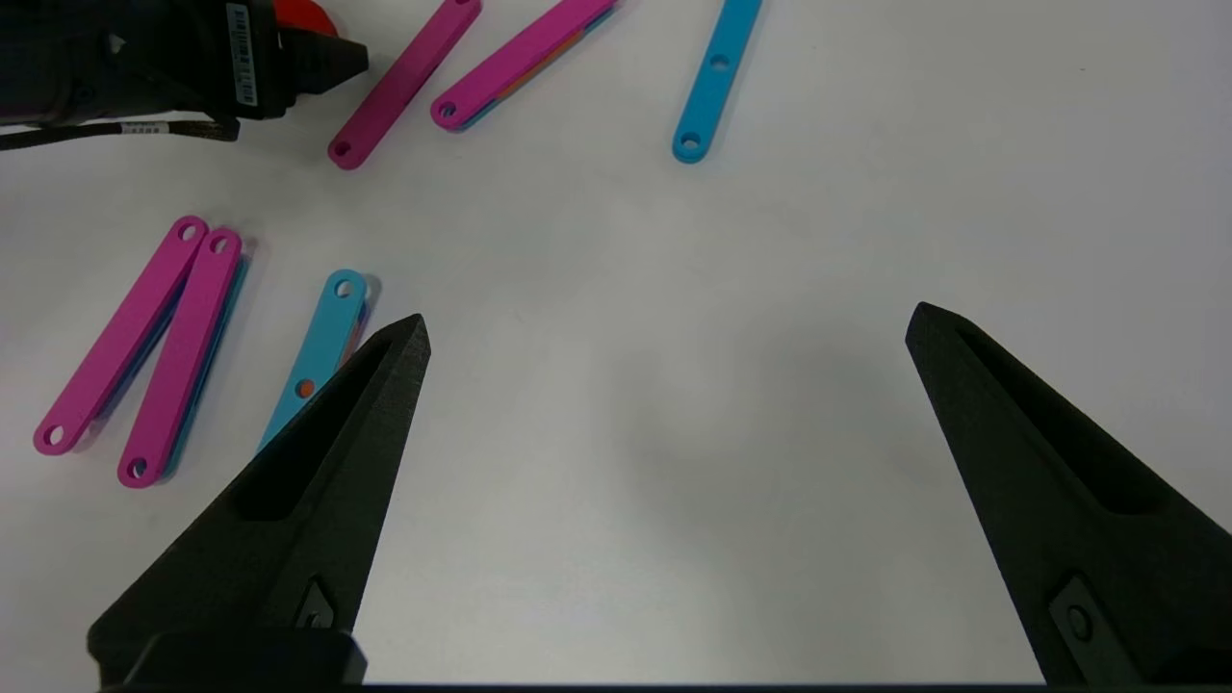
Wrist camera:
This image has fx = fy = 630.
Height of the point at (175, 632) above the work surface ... 20.8 cm
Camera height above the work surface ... 27.3 cm
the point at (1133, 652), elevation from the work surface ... 19.4 cm
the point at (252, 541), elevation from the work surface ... 20.2 cm
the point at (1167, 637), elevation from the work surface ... 19.9 cm
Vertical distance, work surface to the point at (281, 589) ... 20.4 cm
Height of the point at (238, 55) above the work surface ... 7.5 cm
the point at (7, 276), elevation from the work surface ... 0.0 cm
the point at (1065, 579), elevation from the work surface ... 18.5 cm
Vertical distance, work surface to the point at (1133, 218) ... 0.0 cm
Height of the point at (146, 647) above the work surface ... 21.1 cm
